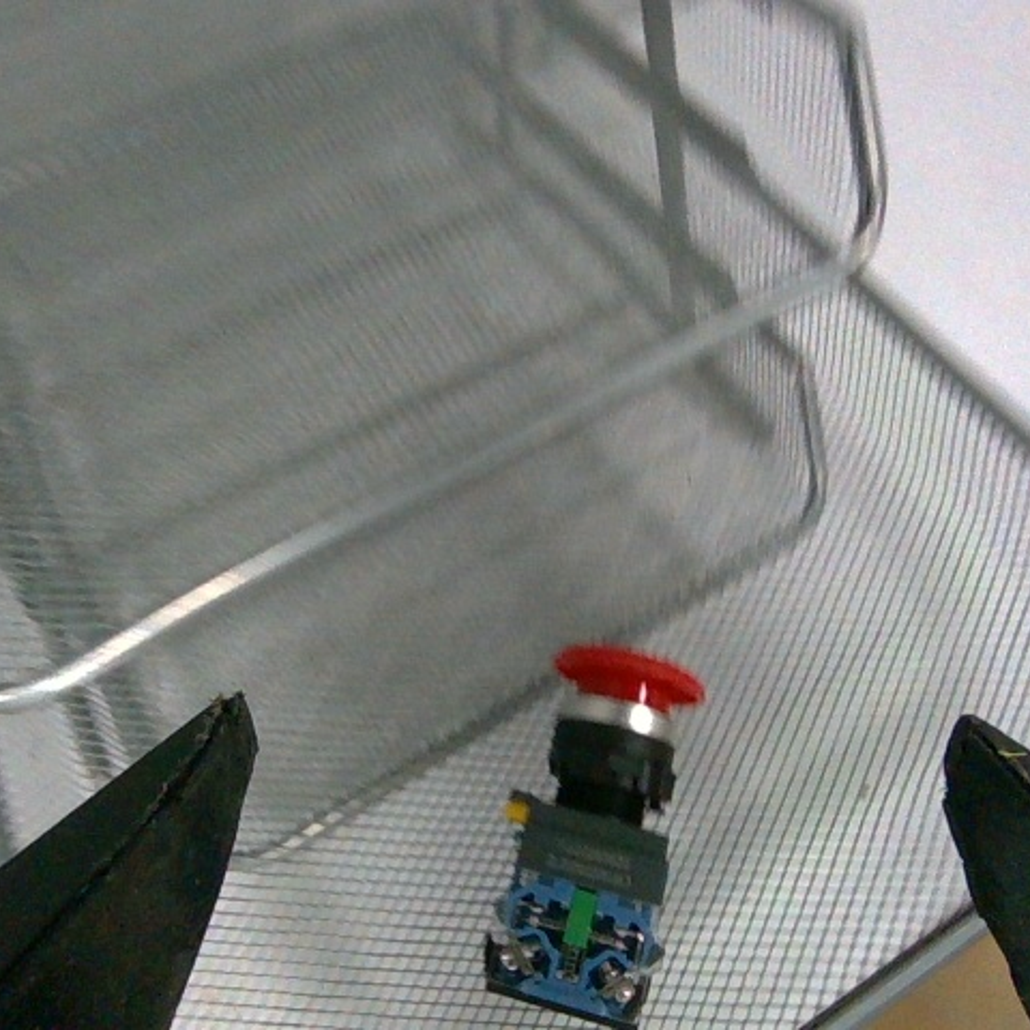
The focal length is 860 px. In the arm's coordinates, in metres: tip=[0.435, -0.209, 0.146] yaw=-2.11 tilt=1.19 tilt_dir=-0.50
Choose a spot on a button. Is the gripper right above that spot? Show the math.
Button: pixel (604, 861)
Spot straight below the gripper: (576, 945)
Gap right in the picture ≈ 0.008 m
Gap up in the picture ≈ 0.018 m
Picture right, in the arm's axes = (cos(yaw), sin(yaw)) = (cos(-2.11), sin(-2.11)) = (-0.513, -0.858)
Picture up, in the arm's axes = (-sin(yaw), cos(yaw)) = (0.858, -0.513)
Move = gap right × picture right + gap up × picture up = 0.008 × (-0.513, -0.858) + 0.018 × (0.858, -0.513) = (0.011, -0.016) m
Goal = tip + move = (0.435, -0.209) + (0.011, -0.016) = (0.446, -0.225) m
Length of the move = √(0.011² + (-0.016)²) = 0.019 m
Lined up (within 0.02 m)? 0.019 < 0.02, so yes
